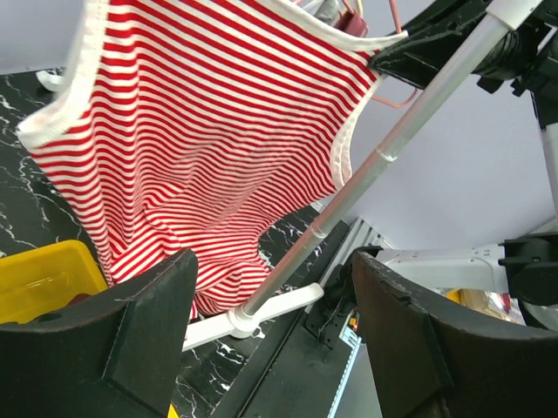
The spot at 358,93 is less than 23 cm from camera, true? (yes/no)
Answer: No.
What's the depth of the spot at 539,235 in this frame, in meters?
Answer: About 0.494 m.
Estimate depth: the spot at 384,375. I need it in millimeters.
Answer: About 105 mm.
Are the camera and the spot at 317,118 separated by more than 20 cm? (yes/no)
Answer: Yes.
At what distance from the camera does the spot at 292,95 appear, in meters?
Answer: About 0.330 m.
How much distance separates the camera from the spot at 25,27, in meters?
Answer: About 0.635 m.
